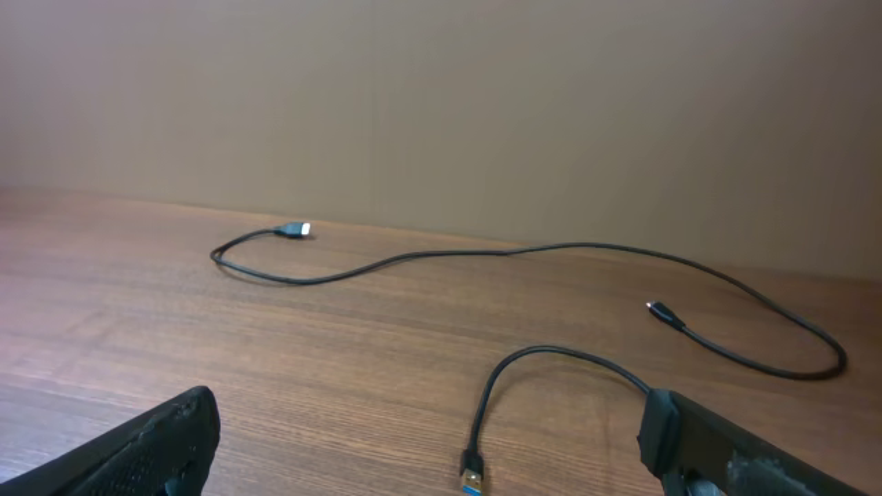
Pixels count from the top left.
What is the forward (approach-axis) distance from the jaw tips to the small plug at pixel column 659, row 310?
A) 65 centimetres
B) 33 centimetres
B) 33 centimetres
L/R offset to the small plug at pixel column 659, row 310 from the tips?
A) 23 centimetres right
B) 23 centimetres left
A) 23 centimetres right
